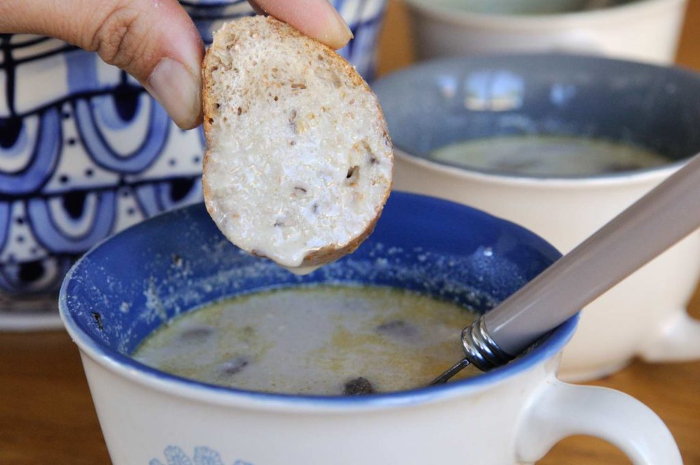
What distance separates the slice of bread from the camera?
~0.349 meters
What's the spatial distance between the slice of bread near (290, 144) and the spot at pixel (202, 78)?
~0.027 meters
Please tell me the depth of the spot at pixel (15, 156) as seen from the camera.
~0.398 meters
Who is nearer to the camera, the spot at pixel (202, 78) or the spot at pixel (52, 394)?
the spot at pixel (202, 78)
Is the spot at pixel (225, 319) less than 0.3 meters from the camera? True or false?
false
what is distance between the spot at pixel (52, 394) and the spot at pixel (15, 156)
~0.068 meters
